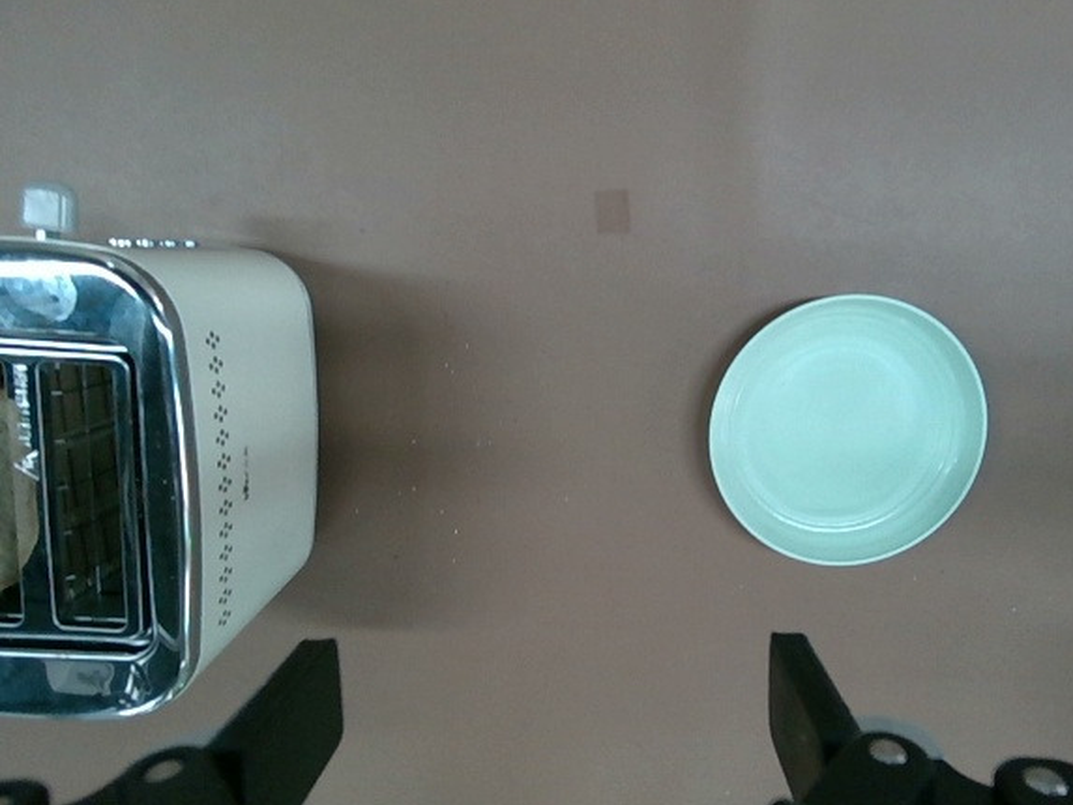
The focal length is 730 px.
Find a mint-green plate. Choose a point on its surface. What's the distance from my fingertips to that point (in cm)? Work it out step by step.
Where the fingertips would meet: pixel (559, 653), depth ~ 16.4 cm
Mint-green plate: pixel (847, 437), depth ~ 53.4 cm
Forward = object depth - fingertip depth = 53.4 - 16.4 = 37.0 cm
Right of the fingertips ~ 18.9 cm
Down from the fingertips ~ -1.9 cm
Total distance = sqrt(forward**2 + right**2 + down**2) = sqrt(37.0**2 + 18.9**2 + (-1.9)**2) = 41.6 cm
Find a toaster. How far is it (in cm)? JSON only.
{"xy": [160, 362], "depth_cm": 34.5}
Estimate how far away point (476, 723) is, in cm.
58.2
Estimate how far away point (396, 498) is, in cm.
54.8
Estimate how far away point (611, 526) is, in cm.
55.2
